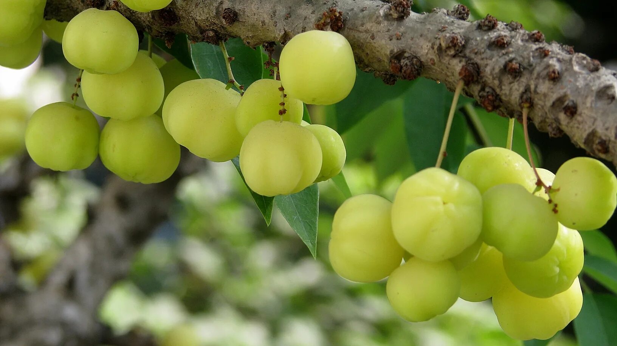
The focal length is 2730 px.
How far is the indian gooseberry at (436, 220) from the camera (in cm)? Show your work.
Edge pixels: (436, 167), (436, 260)
Physical size: about 2.0 cm
Apparent size = 260 - 167 = 93 px
Distance from the camera = focal length * physical size / apparent size = 2730 * 2.0 / 93 = 58.7 cm
